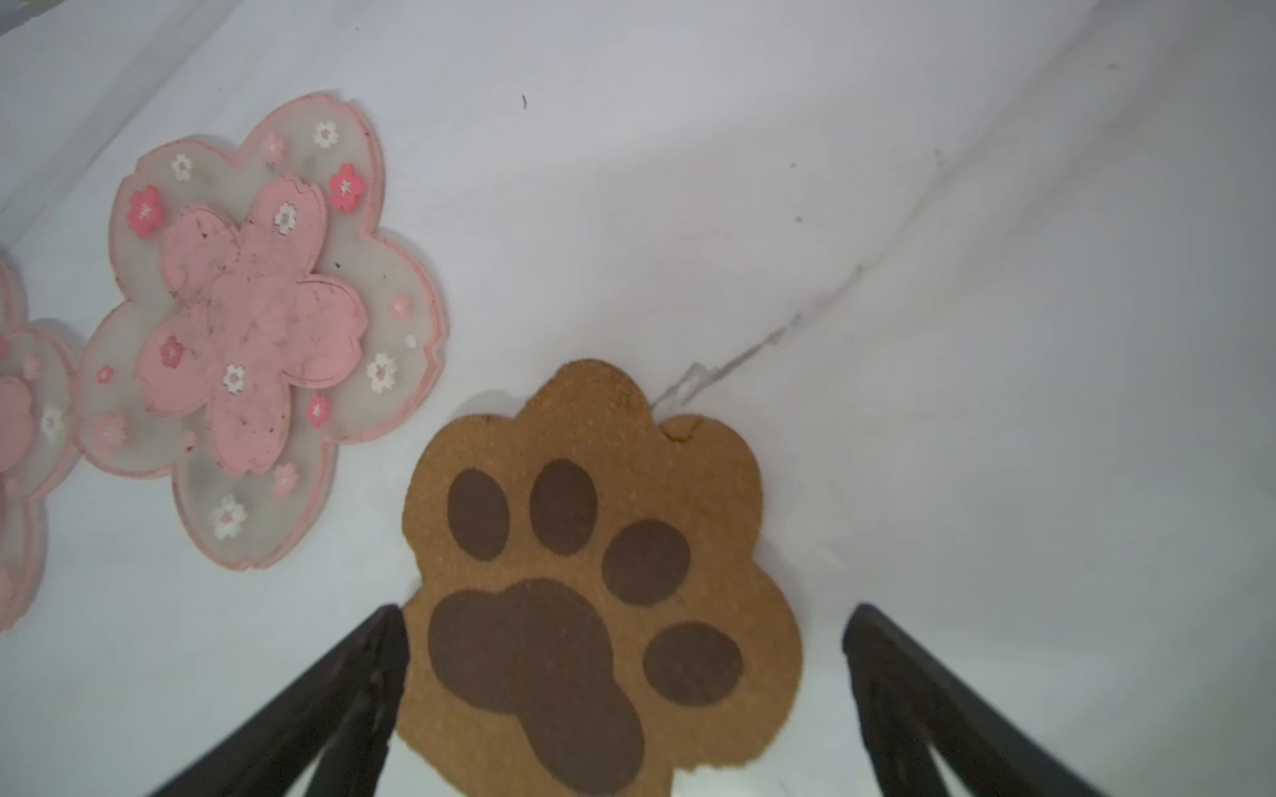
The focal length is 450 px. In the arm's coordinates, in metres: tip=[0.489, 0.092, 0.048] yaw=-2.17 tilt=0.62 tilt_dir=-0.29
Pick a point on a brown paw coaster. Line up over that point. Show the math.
Brown paw coaster: at (600, 552)
Spot straight below the gripper: (638, 587)
Gap right in the picture ≈ -0.011 m
Gap up in the picture ≈ 0.008 m
Picture right, in the arm's axes = (cos(yaw), sin(yaw)) = (cos(-2.17), sin(-2.17)) = (-0.564, -0.826)
Picture up, in the arm's axes = (-sin(yaw), cos(yaw)) = (0.826, -0.564)
Move = gap right · picture right + gap up · picture up = -0.011 · (-0.564, -0.826) + 0.008 · (0.826, -0.564) = (0.013, 0.005) m
New position = tip + move = (0.489, 0.092) + (0.013, 0.005) = (0.502, 0.097) m
Distance to move = √(0.013² + 0.005²) = 0.014 m
Lined up before the move (within 0.02 m)? 0.014 < 0.02, so yes
